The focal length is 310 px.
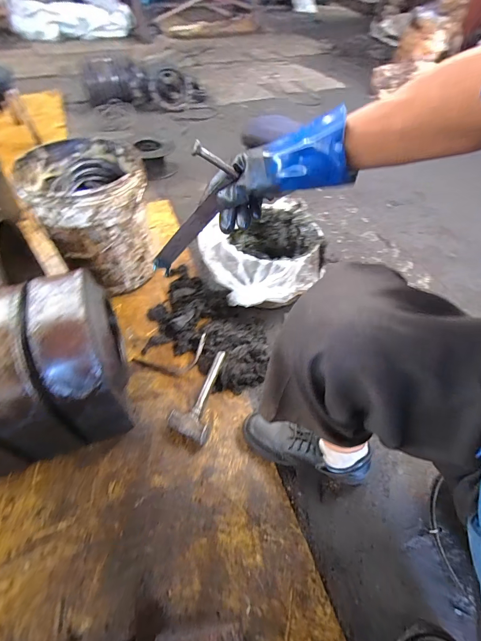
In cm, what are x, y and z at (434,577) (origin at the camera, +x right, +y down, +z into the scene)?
(35.3, 46.9, 56.3)

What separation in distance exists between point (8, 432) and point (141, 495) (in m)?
0.275

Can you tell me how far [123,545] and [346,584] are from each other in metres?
0.412

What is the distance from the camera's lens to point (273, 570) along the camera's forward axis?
0.559m

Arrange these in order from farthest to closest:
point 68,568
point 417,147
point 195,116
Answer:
point 195,116 > point 68,568 > point 417,147

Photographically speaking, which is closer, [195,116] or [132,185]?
[132,185]

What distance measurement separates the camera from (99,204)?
72.8 cm

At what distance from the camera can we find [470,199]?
1.278 meters

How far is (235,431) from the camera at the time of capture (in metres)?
0.715

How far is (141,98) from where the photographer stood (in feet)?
6.580

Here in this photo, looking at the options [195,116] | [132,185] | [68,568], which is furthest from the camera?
[195,116]

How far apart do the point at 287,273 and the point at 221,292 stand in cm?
23.5

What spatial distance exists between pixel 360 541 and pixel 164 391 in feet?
1.702

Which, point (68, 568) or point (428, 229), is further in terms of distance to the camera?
point (428, 229)

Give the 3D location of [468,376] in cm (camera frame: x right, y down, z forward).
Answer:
(21.8, 5.3, 29.6)

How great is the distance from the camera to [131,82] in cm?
195.6

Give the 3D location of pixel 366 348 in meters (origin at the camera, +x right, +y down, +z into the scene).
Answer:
(0.109, 0.025, 0.268)

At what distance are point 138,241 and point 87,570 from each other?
754 millimetres

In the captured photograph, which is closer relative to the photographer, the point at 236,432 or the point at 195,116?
the point at 236,432

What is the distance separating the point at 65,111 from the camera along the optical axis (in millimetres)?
2027

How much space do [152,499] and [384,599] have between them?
0.459 m

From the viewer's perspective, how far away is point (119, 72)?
1927 millimetres

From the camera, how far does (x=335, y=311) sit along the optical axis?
0.278 metres
